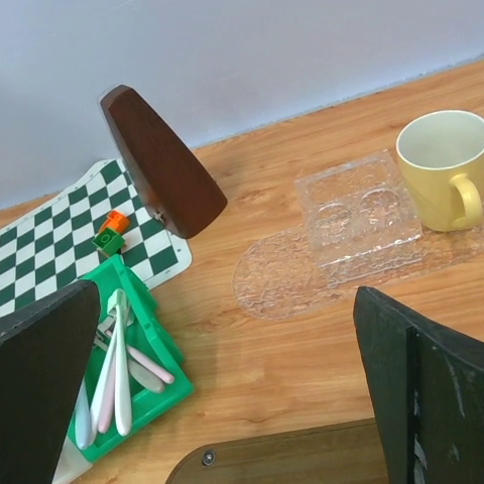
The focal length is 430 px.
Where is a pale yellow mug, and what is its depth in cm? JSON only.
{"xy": [443, 145], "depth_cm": 43.1}
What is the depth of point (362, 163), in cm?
44.1
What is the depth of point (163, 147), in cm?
52.8
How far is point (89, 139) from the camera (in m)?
0.749
